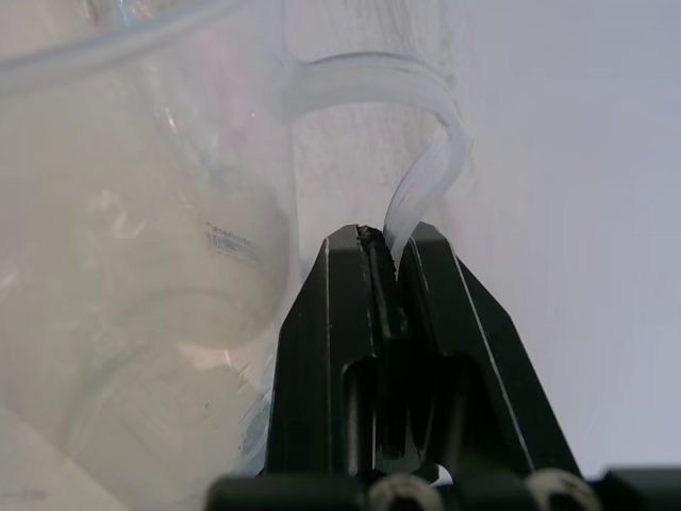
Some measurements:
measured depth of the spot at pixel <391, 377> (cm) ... 6.1
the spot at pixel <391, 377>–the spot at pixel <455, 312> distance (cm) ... 1.3
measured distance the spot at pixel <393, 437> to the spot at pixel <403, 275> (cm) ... 2.5
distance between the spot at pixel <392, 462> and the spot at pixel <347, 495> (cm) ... 2.4
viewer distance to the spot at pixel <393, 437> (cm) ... 6.4
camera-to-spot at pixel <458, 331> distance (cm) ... 5.8
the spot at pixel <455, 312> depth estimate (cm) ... 6.1
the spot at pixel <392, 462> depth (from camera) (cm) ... 6.4
